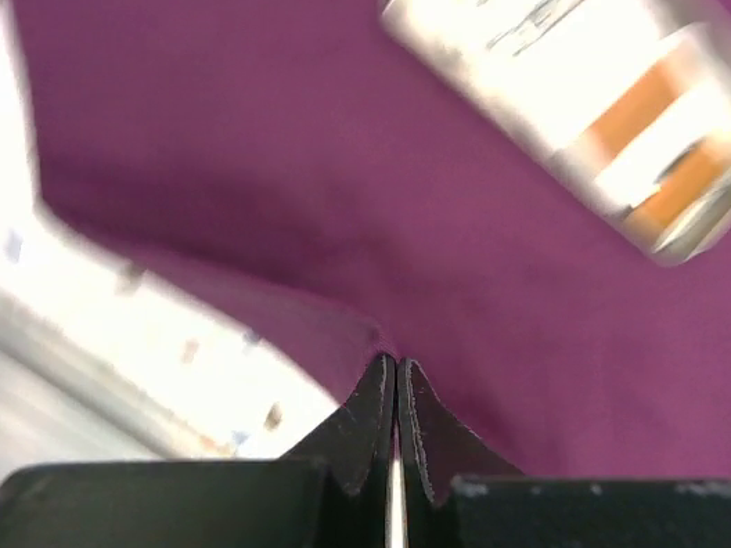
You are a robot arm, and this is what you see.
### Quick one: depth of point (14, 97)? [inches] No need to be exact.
It's roughly 12 inches from the lens.

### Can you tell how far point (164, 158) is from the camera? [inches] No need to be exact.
12 inches.

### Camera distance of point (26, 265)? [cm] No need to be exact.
Roughly 31 centimeters.

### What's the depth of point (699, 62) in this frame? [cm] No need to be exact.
About 26 centimeters.

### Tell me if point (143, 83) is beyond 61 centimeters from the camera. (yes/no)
No.

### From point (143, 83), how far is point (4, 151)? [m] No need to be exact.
Around 0.08 meters, point to point.

